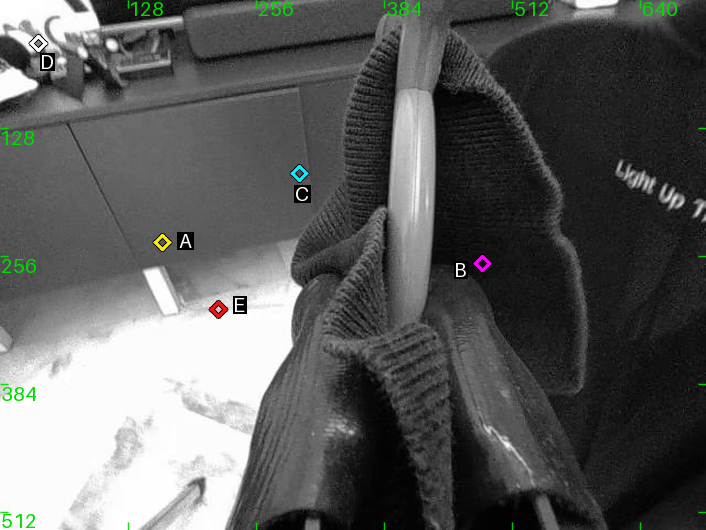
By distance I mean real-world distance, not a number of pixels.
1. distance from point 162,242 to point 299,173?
Approximately 0.302m.
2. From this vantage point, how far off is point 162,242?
Approximately 0.878m.
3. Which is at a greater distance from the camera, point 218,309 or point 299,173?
Point 218,309.
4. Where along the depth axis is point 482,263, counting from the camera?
Approximately 0.100m.
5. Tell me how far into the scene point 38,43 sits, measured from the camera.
Approximately 0.900m.
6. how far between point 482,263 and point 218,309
Approximately 1.081m.
